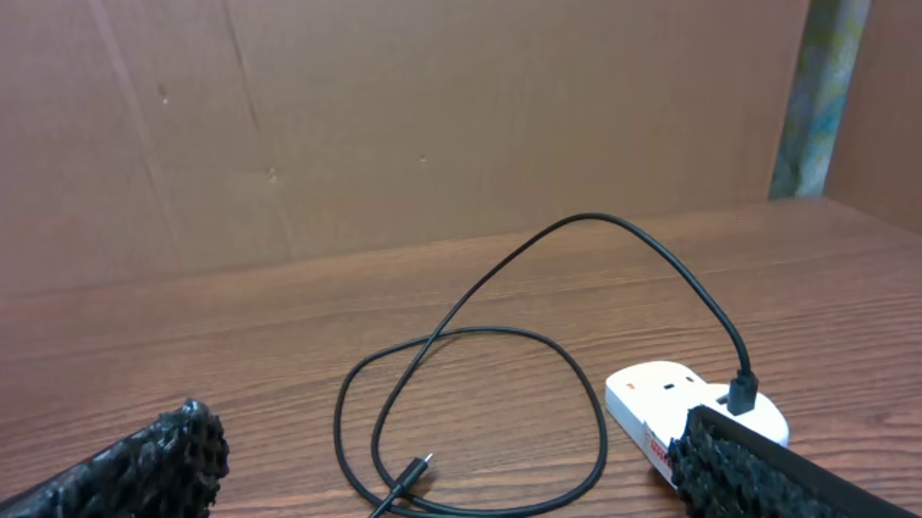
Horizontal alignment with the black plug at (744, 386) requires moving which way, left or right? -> Right
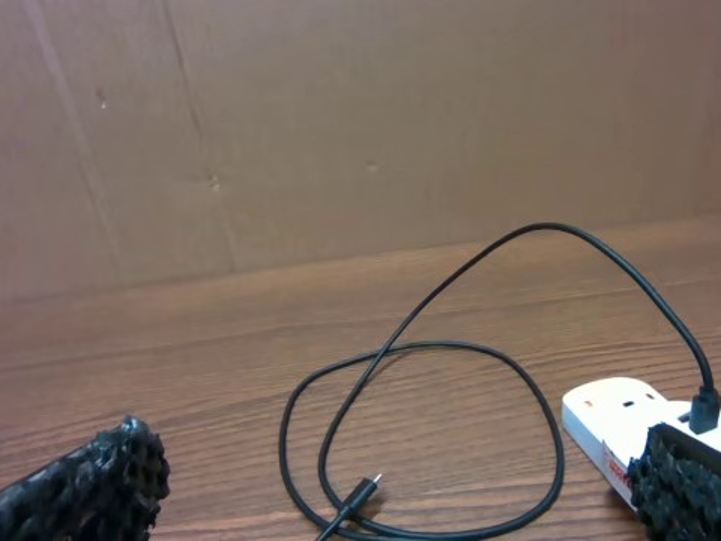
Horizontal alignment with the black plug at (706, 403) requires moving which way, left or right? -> Right
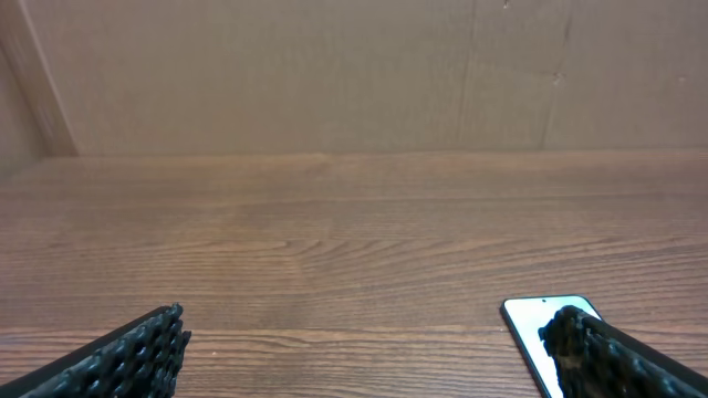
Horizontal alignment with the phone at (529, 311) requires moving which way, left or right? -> Right
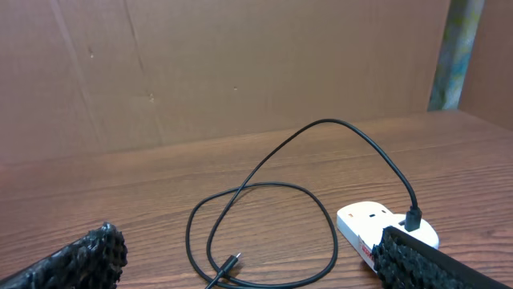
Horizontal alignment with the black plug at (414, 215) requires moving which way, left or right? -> Right
